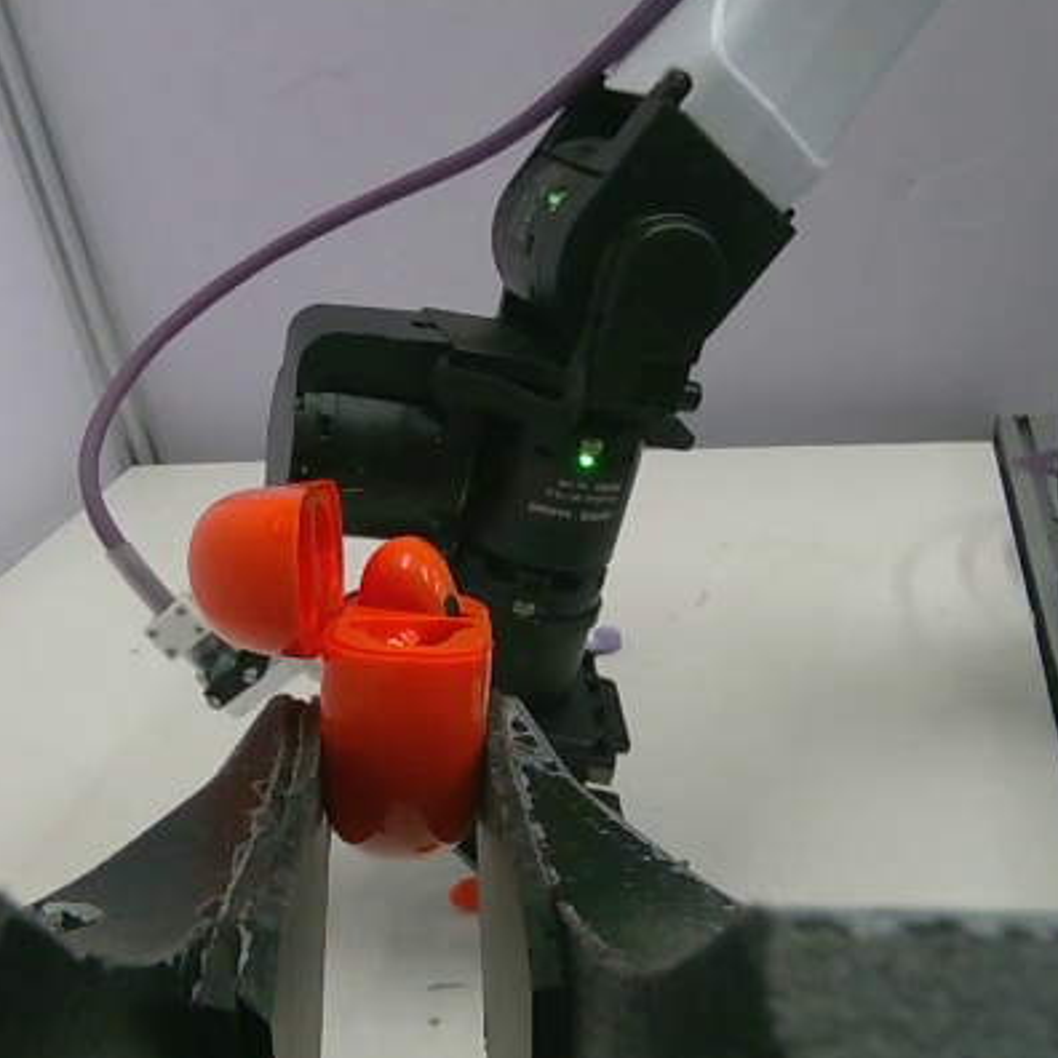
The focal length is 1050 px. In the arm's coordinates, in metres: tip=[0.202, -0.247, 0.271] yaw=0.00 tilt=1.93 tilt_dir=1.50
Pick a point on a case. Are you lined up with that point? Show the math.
Case: at (407, 717)
Going straight down, the gripper lands at: (407, 722)
Gap right in the image ≈ 0.004 m
Gap up in the image ≈ -0.024 m
Image right, in the arm's axes = (cos(yaw), sin(yaw)) = (cos(0.00), sin(0.00)) = (1.000, 0.000)
Image up, in the arm's axes = (-sin(yaw), cos(yaw)) = (0.000, 1.000)
Move = gap right * image right + gap up * image up = 0.004 * (1.000, 0.000) + (-0.024) * (0.000, 1.000) = (0.004, -0.024) m
New position = tip + move = (0.202, -0.247) + (0.004, -0.024) = (0.206, -0.271) m
Distance to move = sqrt(0.004^2 + (-0.024)^2) = 0.024 m
Lined up (within 0.02 m)? 0.024 >= 0.02, so no
